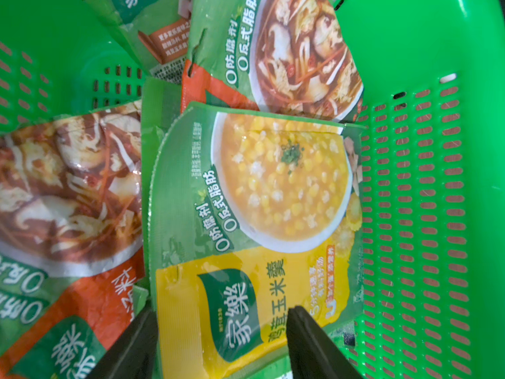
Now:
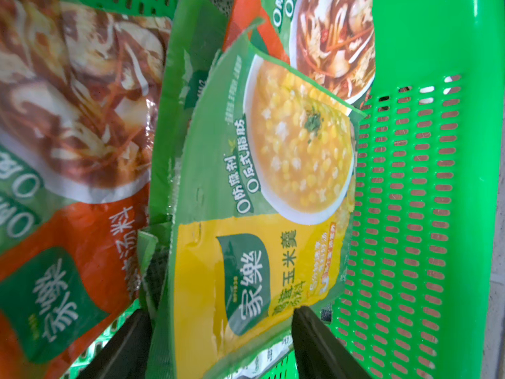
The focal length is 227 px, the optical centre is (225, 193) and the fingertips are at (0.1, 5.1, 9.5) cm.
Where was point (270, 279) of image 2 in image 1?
[257, 308]
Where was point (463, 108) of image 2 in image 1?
[463, 110]
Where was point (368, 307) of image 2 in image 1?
[392, 319]
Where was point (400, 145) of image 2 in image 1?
[403, 155]
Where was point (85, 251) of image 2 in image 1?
[95, 313]
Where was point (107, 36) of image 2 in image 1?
[94, 133]
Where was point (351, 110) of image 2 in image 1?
[344, 127]
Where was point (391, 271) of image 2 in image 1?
[411, 279]
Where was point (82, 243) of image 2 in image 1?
[91, 307]
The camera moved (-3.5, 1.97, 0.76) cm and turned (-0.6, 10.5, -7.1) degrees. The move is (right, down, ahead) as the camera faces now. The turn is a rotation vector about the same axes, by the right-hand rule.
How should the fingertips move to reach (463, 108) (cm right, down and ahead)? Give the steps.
Match in image 1: (463, 110)
Lens distortion: small
With the camera's turn undone = (463, 110) rotated by (0.6, -10.5, 7.1) degrees = (396, 143)
Parallax in x = 396 - 463 = -67 px
Pixels from centre = 396 - 225 = 171 px
Depth = (focal length * move right - pixels from centre * move ahead) / parallax = (227 * (-3.5) - 171 * 0.76) / (-67) = (-794.5 - 129.96) / (-67) = -924.46 / (-67) = 13.8 cm
Right of the camera: about 14.5 cm
Down from the camera: about -4.8 cm
From the fingertips = (right, down, depth) - fingertips = (14.5, -4.8, 13.8) - (0.1, 5.1, 9.5) = (14.4, -9.9, 4.3) cm
Between the fingers? no
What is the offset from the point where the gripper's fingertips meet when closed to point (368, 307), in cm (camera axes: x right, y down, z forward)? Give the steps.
Match in image 1: (392, 319)
Lens distortion: small
With the camera's turn undone = (392, 319) rotated by (0.6, -10.5, 7.1) degrees = (320, 319)
Parallax in x = 320 - 368 = -48 px
Pixels from centre = 320 - 225 = 95 px
Depth = (focal length * move right - pixels from centre * move ahead) / parallax = (227 * (-3.5) - 95 * 0.76) / (-48) = (-794.5 - 72.2) / (-48) = -866.7 / (-48) = 18.1 cm
Right of the camera: about 11.5 cm
Down from the camera: about 8.5 cm
From the fingertips = (right, down, depth) - fingertips = (11.5, 8.5, 18.1) - (0.1, 5.1, 9.5) = (11.4, 3.4, 8.6) cm
Between the fingers? no
